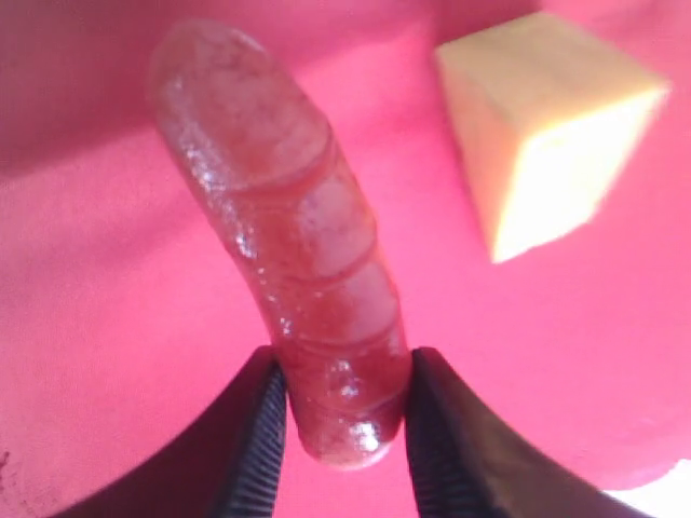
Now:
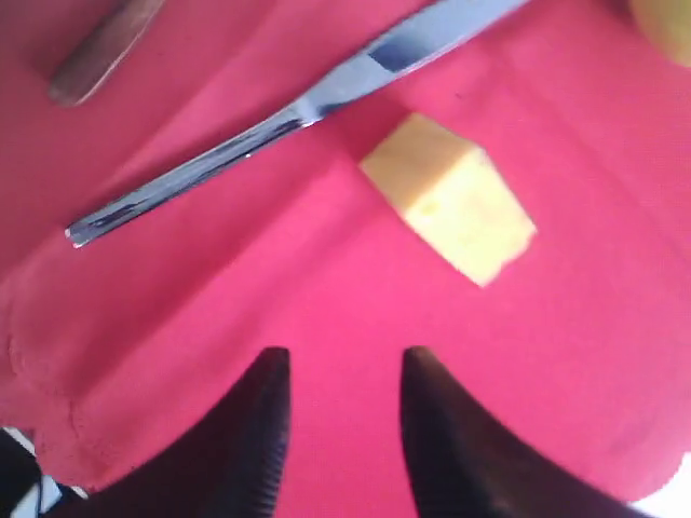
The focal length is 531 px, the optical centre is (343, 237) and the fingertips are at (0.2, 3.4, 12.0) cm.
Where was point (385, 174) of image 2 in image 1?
[490, 74]
